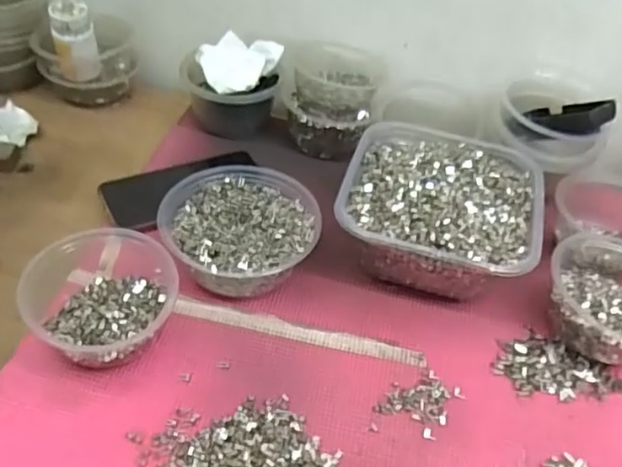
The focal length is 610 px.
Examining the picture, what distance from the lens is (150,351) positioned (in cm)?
47.5

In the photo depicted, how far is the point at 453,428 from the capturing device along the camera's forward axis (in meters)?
0.454

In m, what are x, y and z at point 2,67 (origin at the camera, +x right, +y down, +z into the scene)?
(-0.358, -0.193, 0.702)

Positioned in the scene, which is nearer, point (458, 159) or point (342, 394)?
point (342, 394)

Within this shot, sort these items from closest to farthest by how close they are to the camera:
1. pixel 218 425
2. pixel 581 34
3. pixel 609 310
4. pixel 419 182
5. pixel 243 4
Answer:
pixel 218 425, pixel 609 310, pixel 419 182, pixel 581 34, pixel 243 4

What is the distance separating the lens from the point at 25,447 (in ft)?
1.361

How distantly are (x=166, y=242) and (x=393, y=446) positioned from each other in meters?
0.239

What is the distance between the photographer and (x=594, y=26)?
624 millimetres

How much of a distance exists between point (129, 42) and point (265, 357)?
461 millimetres

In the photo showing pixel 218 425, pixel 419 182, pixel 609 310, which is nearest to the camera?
pixel 218 425

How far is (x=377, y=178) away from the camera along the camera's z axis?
552 millimetres

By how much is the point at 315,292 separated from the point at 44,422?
9.33 inches

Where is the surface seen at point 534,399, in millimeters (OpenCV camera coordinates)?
(177, 131, 479)

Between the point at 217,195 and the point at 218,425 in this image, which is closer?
the point at 218,425

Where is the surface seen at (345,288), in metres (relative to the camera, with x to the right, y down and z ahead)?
(0.031, 0.050, 0.546)

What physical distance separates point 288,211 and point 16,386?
0.254 meters

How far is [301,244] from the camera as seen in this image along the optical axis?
50.5cm

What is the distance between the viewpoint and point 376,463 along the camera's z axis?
1.413ft

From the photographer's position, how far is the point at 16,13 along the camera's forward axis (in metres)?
0.692

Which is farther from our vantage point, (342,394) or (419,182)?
(419,182)

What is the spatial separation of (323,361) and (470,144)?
26.5cm

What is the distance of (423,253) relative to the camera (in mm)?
486

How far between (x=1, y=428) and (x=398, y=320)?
31.4 cm
